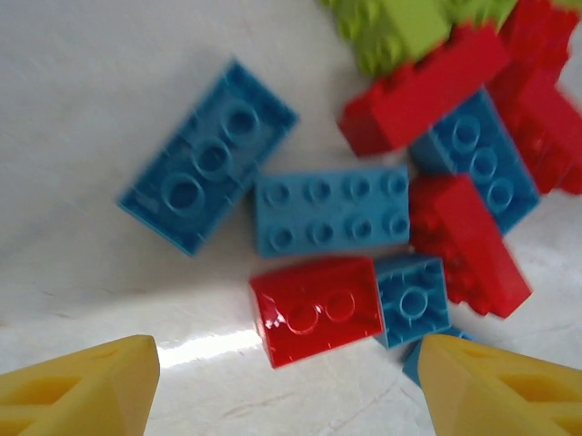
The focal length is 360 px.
- If the studded blue brick seen at (411,279) were pushed directly toward the centre of the photo, which way would it move in the image, right or left?
- Left
- Which side of the square red lego seen at (318,304), right or left as the camera sees it, would you poke so that it slides closer to the studded blue brick seen at (411,279)?
- Left
